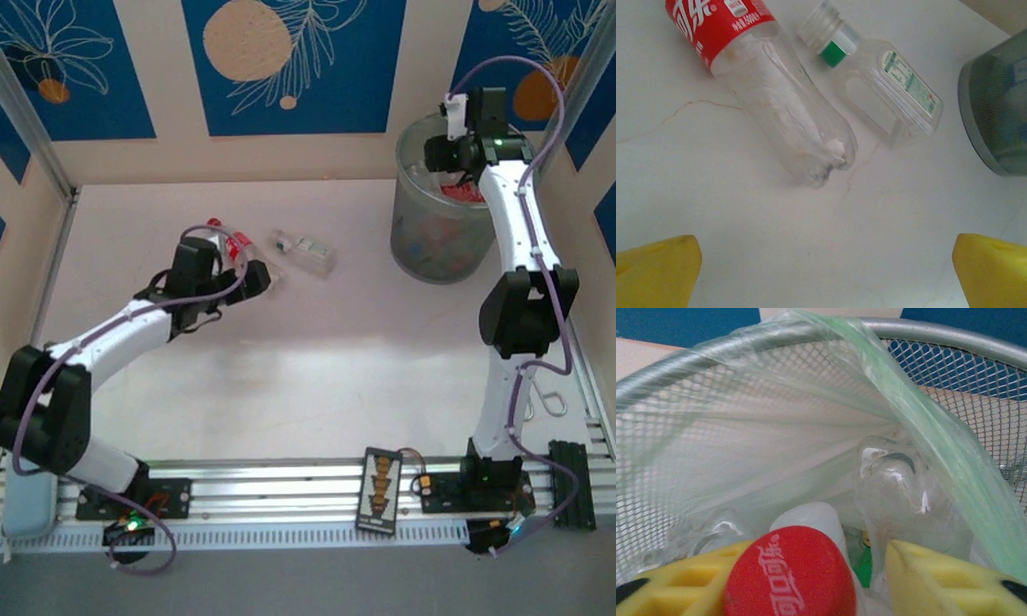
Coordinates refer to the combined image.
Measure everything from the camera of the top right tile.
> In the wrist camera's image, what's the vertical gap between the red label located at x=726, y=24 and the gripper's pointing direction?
7.7 cm up.
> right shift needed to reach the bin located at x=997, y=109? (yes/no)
Yes.
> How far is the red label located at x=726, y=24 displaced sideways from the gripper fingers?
6.2 cm left.
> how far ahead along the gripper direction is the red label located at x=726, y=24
Approximately 10.6 cm.
